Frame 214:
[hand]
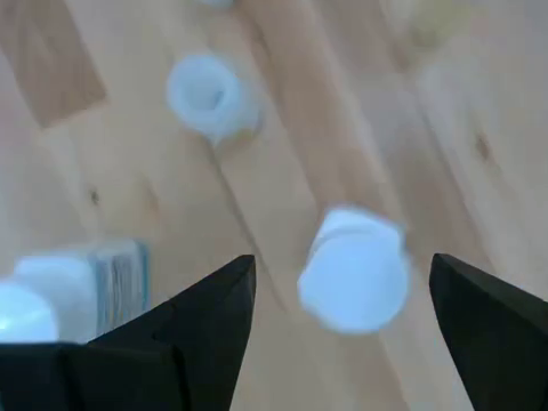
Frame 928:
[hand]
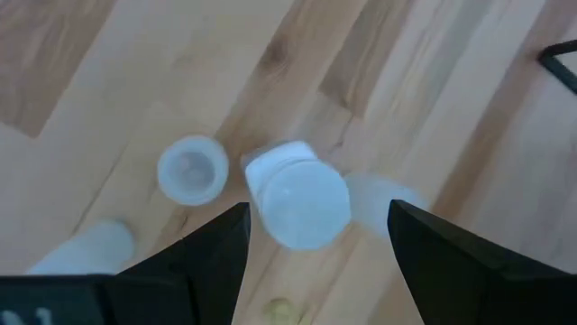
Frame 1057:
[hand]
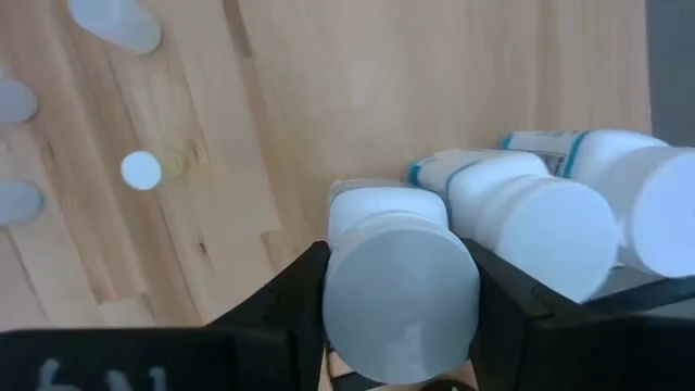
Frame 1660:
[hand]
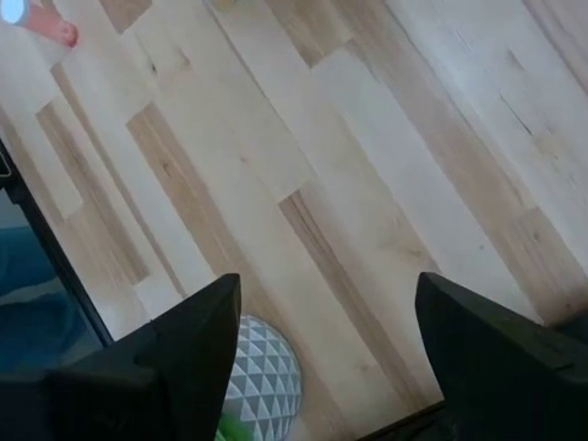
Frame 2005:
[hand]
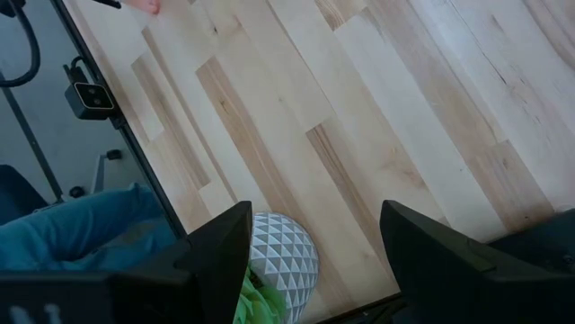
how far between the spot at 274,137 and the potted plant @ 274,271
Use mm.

167 mm or so.

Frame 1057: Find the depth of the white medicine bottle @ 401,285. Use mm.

Roughly 83 mm from the viewpoint.

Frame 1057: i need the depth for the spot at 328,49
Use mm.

159 mm.

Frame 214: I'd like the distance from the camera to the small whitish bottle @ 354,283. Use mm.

That's 135 mm.

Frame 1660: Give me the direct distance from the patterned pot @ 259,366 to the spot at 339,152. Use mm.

It's about 184 mm.

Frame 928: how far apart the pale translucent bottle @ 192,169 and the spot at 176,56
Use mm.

Estimated: 90 mm.

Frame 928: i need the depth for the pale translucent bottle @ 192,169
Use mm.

Approximately 136 mm.

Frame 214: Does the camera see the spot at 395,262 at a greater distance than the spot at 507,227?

No.

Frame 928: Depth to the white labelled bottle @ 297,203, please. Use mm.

Close to 126 mm.

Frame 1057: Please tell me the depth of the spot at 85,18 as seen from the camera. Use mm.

Depth: 219 mm.

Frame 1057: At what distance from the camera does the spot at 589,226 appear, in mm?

The depth is 109 mm.

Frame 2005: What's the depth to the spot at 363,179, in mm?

334 mm, roughly.

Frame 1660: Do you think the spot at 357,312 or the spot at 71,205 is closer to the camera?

The spot at 357,312 is closest.

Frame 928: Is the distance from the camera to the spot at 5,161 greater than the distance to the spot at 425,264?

Yes.

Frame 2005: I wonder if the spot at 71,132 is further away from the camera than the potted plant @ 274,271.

Yes.

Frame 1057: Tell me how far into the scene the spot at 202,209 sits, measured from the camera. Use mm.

The depth is 309 mm.

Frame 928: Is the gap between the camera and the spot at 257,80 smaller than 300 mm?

Yes.

